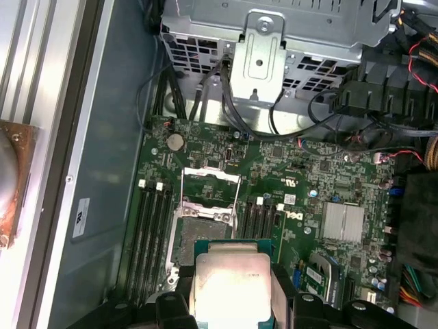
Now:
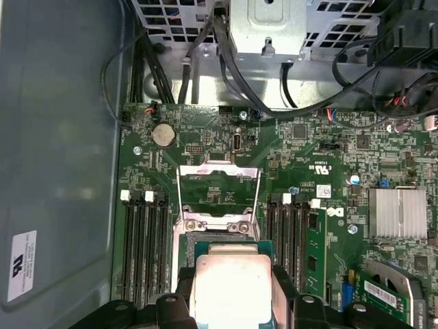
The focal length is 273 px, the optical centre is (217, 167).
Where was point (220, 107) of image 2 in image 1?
[220, 126]
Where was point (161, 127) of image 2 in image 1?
[174, 136]
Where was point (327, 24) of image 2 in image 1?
[305, 76]
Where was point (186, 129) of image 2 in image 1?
[192, 140]
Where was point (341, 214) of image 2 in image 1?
[301, 218]
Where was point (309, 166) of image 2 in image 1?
[281, 179]
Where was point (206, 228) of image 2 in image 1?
[198, 215]
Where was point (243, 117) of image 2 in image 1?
[237, 136]
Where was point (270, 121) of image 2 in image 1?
[256, 142]
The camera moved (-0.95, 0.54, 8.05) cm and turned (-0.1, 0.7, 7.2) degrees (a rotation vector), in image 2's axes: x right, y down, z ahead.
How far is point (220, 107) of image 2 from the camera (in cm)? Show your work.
Match in image 1: (220, 126)
Lens distortion: small
Without the rotation = (220, 126) rotated by (0.1, -0.7, -7.2) degrees = (211, 126)
Parallax in y = 126 - 107 = 19 px
Pixels from centre = 126 - 167 = -41 px
Depth = (focal length * move down - pixels from centre * move ahead) / parallax = (273 * 0.54 - (-41) * 8.05) / 19 = (147.42 - (-330.05)) / 19 = 477.47 / 19 = 25.1 cm
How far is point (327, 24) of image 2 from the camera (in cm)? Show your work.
Match in image 1: (305, 76)
Lens distortion: small
Without the rotation = (305, 76) rotated by (0.1, -0.7, -7.2) degrees = (289, 66)
Parallax in y = 66 - 24 = 42 px
Pixels from centre = 66 - 167 = -101 px
Depth = (focal length * move down - pixels from centre * move ahead) / parallax = (273 * 0.54 - (-101) * 8.05) / 42 = (147.42 - (-813.05)) / 42 = 960.47 / 42 = 22.9 cm
